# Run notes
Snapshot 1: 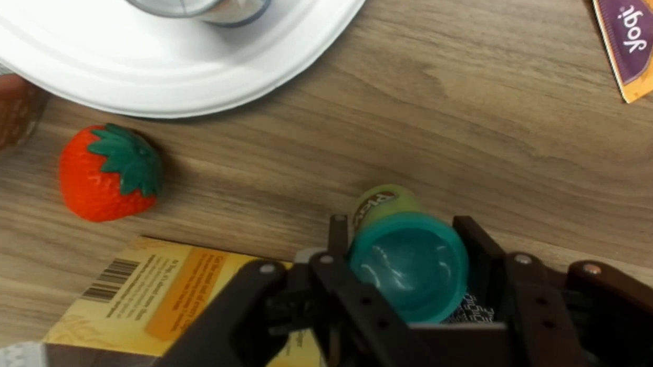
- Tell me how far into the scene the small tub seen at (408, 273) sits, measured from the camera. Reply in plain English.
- The depth at the small tub seen at (408, 273) is 15.1cm.
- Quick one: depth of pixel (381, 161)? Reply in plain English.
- Pixel (381, 161) is at a depth of 20.7cm.
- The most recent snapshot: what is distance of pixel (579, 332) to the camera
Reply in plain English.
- In camera coordinates, pixel (579, 332) has a depth of 11.4cm.
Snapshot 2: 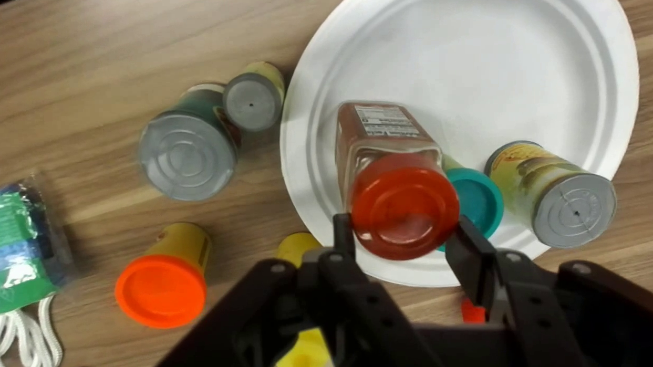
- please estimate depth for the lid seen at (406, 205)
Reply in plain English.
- In this image, the depth of the lid seen at (406, 205) is roughly 14.8cm.
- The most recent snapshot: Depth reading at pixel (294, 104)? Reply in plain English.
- The camera's distance to pixel (294, 104) comes out to 21.9cm.
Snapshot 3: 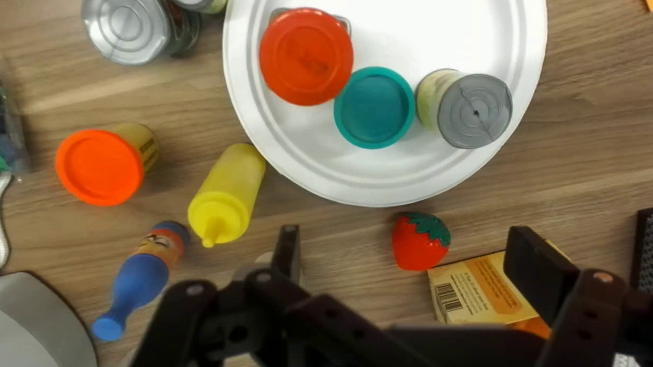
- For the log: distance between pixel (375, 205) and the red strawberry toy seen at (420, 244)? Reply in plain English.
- Measured point to point, pixel (375, 205) and the red strawberry toy seen at (420, 244) are 4.5cm apart.
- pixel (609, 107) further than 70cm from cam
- No
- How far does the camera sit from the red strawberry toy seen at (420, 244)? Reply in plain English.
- Measured from the camera, the red strawberry toy seen at (420, 244) is 29.2cm away.
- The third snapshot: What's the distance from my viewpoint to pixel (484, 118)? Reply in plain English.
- The distance from the camera to pixel (484, 118) is 22.9cm.
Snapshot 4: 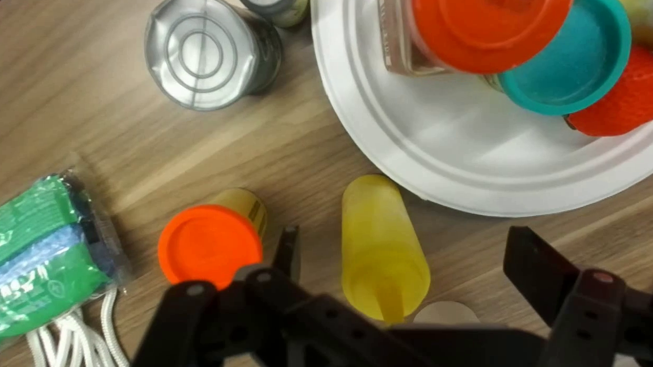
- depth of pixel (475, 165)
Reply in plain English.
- Along the camera's viewing axis, pixel (475, 165) is 21.7cm out.
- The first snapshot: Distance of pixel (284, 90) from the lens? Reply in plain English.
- The depth at pixel (284, 90) is 19.4cm.
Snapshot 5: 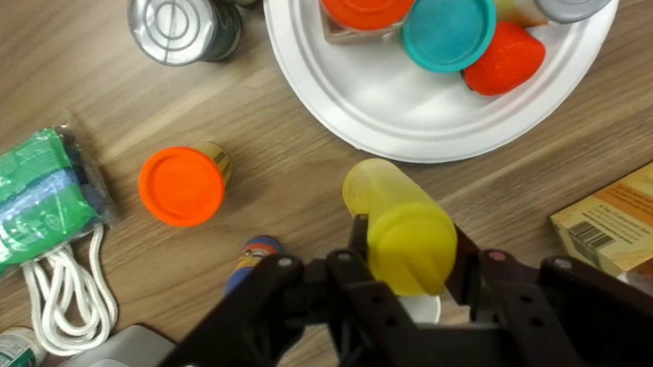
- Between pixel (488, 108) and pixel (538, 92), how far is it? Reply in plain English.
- As the crow flies, pixel (538, 92) to pixel (488, 108) is 3.2cm.
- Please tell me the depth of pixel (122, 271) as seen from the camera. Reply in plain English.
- Seen from the camera, pixel (122, 271) lies at a depth of 31.8cm.
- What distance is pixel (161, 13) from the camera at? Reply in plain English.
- Seen from the camera, pixel (161, 13) lies at a depth of 19.8cm.
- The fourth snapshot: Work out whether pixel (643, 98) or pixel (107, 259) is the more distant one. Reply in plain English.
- Measured from the camera, the farther of pixel (643, 98) and pixel (107, 259) is pixel (107, 259).
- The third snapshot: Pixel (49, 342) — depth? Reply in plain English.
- The distance between the lens and pixel (49, 342) is 31.5cm.
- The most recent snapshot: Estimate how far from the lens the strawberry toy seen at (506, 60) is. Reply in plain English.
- In camera coordinates, the strawberry toy seen at (506, 60) has a depth of 22.1cm.
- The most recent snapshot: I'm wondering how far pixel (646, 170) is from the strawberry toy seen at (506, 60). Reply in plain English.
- The actual distance between the strawberry toy seen at (506, 60) and pixel (646, 170) is close to 15.5cm.
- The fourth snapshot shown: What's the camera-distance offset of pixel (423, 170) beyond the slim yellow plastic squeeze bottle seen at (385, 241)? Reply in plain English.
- With the slim yellow plastic squeeze bottle seen at (385, 241) set to zero depth, pixel (423, 170) sits at 5.7cm.
